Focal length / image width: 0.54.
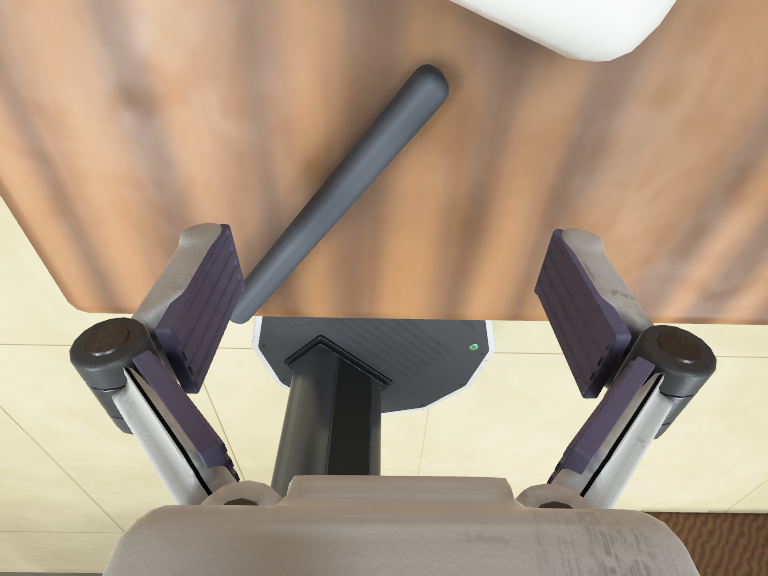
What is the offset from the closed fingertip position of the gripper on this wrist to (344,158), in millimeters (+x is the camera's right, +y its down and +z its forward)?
(-16, -37, 18)

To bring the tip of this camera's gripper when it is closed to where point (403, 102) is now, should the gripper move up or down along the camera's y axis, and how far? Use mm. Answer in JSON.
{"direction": "up", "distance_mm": 49}

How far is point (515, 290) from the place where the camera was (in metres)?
0.20

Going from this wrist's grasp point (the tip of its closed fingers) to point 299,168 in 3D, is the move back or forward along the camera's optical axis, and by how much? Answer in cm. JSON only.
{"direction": "forward", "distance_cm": 2.7}

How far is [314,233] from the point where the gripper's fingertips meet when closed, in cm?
4.3

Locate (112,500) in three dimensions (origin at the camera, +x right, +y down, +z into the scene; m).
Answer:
(-1.355, 1.060, 2.142)

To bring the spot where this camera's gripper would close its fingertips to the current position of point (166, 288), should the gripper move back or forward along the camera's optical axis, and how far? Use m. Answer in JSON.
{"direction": "back", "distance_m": 0.032}

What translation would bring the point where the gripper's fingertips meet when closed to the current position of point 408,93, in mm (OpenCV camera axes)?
(5, -51, -2)

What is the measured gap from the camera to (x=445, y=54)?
13.7cm

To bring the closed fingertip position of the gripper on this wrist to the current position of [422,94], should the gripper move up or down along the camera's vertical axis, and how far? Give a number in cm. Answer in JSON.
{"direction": "up", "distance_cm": 5.0}

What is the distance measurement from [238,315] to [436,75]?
0.13 m

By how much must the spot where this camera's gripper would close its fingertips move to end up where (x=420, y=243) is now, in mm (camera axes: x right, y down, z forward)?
(14, -10, 50)

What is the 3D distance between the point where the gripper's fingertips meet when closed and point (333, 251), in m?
0.06

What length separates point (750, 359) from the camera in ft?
4.61

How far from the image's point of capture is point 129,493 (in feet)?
6.85

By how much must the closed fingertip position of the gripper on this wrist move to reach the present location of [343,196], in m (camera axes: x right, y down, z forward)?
(-0.017, -0.023, 0.019)

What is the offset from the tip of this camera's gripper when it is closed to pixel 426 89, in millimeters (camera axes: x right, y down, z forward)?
(11, -51, -5)

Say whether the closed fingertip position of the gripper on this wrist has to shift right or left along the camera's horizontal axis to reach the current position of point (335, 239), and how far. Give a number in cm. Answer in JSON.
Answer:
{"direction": "left", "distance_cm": 2.3}
